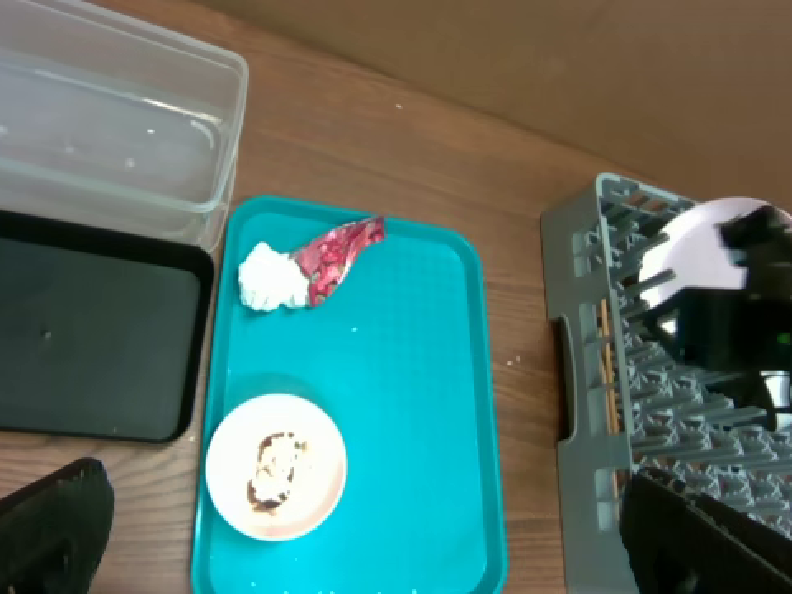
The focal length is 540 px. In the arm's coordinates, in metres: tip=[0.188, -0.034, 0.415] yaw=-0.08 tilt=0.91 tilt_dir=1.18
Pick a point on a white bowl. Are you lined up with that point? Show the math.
White bowl: pixel (274, 413)
Going straight down, the gripper lands at: (182, 513)
Gap right in the image ≈ 0.065 m
Gap up in the image ≈ 0.085 m
Image right, in the arm's axes = (cos(yaw), sin(yaw)) = (cos(-0.08), sin(-0.08)) = (0.997, -0.080)
Image up, in the arm's axes = (-sin(yaw), cos(yaw)) = (0.080, 0.997)
Move = gap right * image right + gap up * image up = 0.065 * (0.997, -0.080) + 0.085 * (0.080, 0.997) = (0.072, 0.080) m
Target = tip + move = (0.188, -0.034) + (0.072, 0.080) = (0.260, 0.046) m
Length of the move = sqrt(0.072^2 + 0.080^2) = 0.108 m
Lined up (within 0.02 m)? 0.108 >= 0.02, so no
